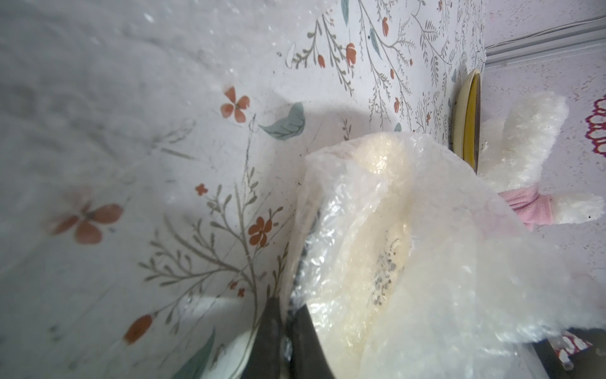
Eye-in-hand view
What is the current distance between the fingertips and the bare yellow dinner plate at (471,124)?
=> 39.5 cm.
